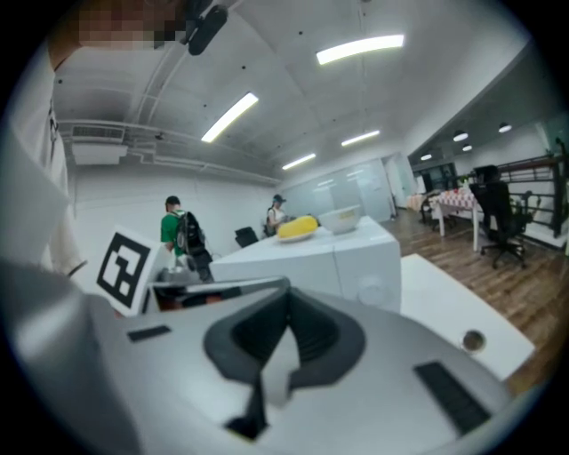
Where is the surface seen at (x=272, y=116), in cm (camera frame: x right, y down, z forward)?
(-40.6, -283.1, 297.2)

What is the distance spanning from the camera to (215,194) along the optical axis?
3409 millimetres

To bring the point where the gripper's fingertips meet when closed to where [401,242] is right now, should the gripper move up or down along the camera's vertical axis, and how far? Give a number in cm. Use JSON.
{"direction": "down", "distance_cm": 33.7}

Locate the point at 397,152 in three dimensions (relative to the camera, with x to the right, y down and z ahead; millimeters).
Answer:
(3980, -2603, 3703)

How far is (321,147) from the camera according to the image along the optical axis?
192.94 inches

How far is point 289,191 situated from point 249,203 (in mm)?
1981

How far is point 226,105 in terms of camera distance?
209.4cm

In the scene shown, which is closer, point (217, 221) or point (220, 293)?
point (220, 293)

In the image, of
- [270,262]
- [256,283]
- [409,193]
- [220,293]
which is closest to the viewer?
[220,293]

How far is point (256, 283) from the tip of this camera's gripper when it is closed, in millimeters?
27

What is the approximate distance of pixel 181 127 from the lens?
7.066ft

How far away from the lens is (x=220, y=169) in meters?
3.208

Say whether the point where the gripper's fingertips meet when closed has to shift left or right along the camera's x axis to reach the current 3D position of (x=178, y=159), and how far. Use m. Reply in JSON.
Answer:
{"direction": "left", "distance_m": 2.172}

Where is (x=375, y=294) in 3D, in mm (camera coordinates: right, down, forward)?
(136, 109, 172)

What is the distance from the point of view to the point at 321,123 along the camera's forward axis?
12.262ft

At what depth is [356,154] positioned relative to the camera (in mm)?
4433

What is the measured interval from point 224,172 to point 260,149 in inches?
69.68

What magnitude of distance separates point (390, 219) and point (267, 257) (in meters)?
5.474

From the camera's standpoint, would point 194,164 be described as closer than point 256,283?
No

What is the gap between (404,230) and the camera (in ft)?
9.368

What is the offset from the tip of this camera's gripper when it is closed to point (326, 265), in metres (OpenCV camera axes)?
(0.071, 0.014, 0.104)

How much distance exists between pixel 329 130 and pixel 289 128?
137.8cm

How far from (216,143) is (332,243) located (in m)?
3.243

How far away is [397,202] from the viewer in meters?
4.253

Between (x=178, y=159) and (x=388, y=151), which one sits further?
(x=388, y=151)

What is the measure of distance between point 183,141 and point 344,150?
5197mm

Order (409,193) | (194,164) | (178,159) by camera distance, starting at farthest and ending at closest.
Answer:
(409,193) > (194,164) > (178,159)
